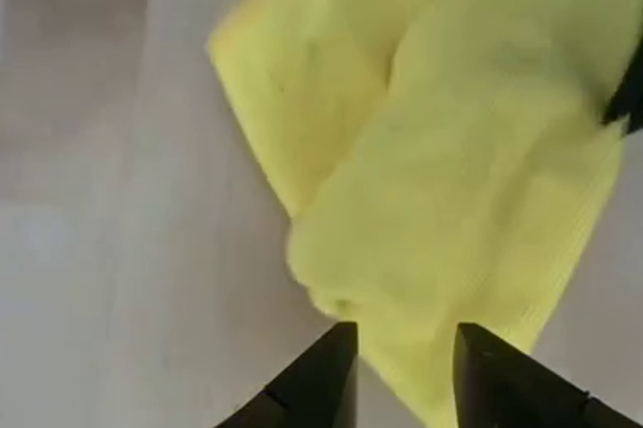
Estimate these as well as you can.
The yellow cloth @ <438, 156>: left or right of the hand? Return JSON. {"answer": "right"}
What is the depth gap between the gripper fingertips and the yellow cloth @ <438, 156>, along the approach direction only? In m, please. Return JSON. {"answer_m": 0.096}
